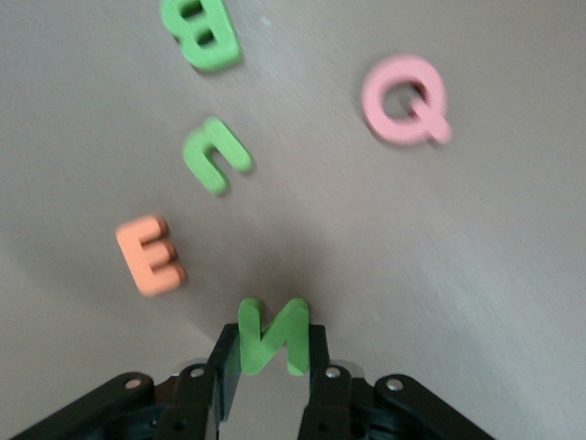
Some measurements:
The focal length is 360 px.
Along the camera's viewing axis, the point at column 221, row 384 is 0.12 metres out.
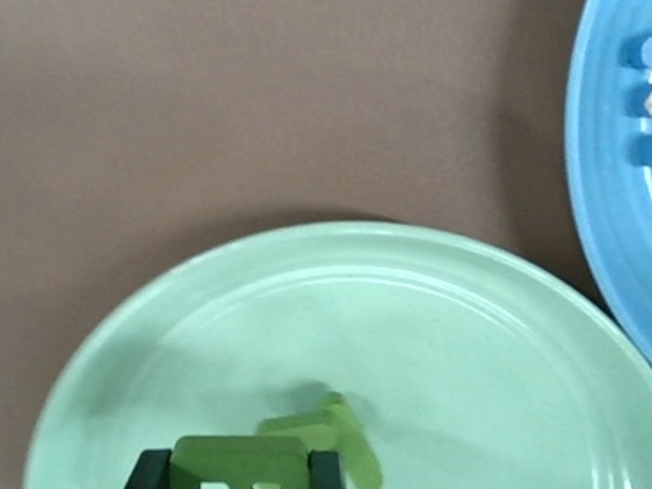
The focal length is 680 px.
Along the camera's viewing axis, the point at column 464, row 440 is 0.22 metres out.
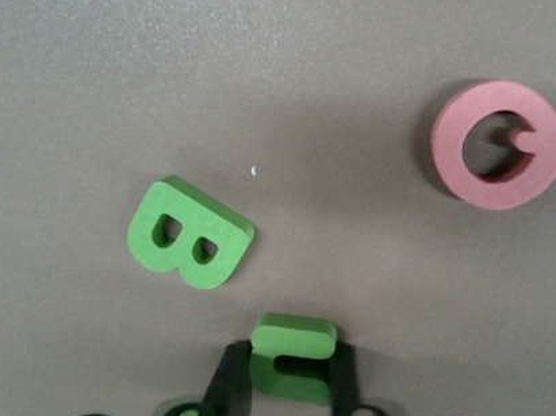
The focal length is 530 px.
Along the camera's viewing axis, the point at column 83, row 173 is 0.15 metres out.
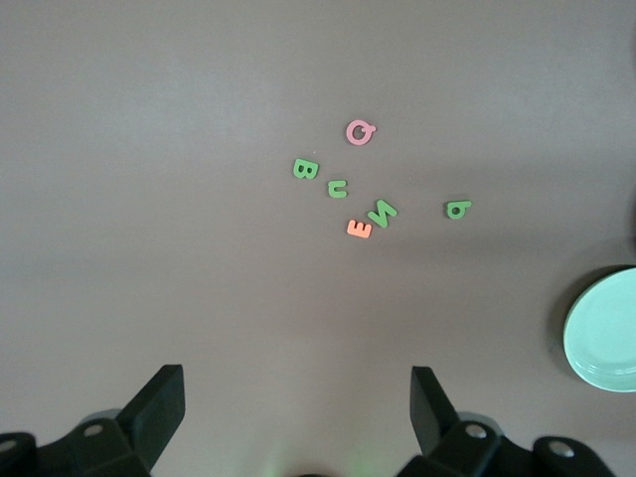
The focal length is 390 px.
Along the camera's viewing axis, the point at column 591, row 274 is 0.56 metres out.
